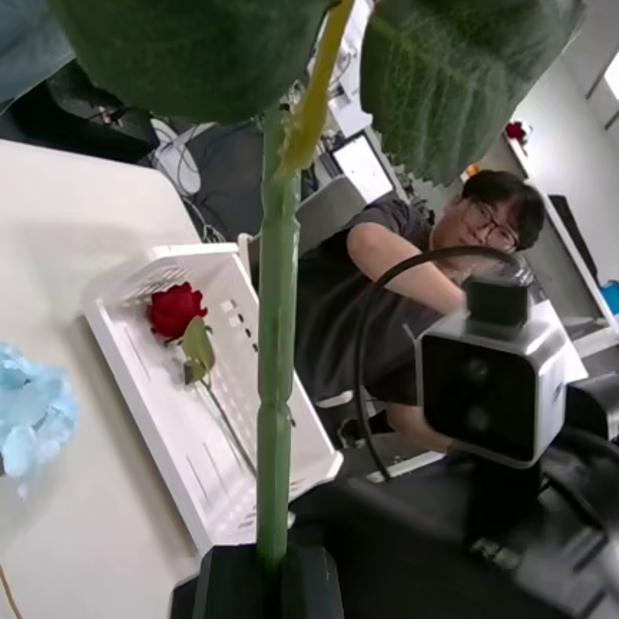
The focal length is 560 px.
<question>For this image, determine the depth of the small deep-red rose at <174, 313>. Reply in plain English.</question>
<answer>Roughly 722 mm from the viewpoint.</answer>
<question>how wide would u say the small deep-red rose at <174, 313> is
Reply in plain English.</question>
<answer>Looks like 70 mm.</answer>
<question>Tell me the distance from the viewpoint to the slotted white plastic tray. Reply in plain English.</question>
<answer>The depth is 705 mm.</answer>
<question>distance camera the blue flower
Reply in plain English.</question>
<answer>The depth is 394 mm.</answer>
